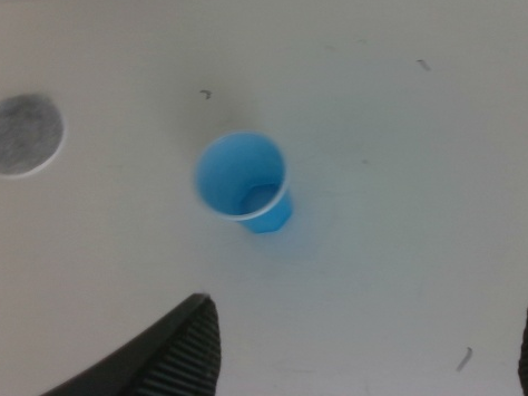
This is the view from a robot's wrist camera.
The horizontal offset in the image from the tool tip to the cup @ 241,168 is 9 centimeters to the left.
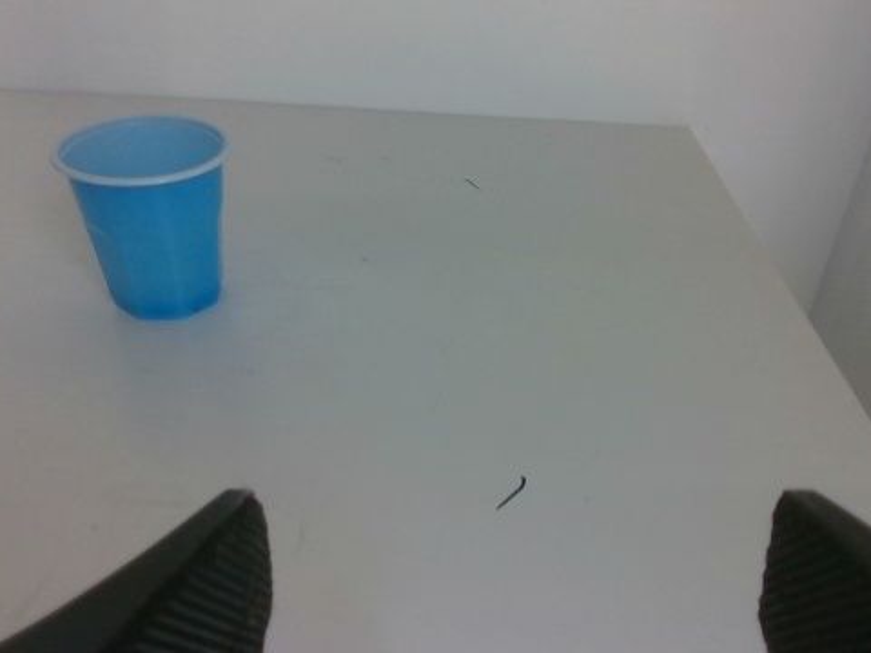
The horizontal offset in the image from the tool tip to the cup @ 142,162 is 16 centimeters to the left.
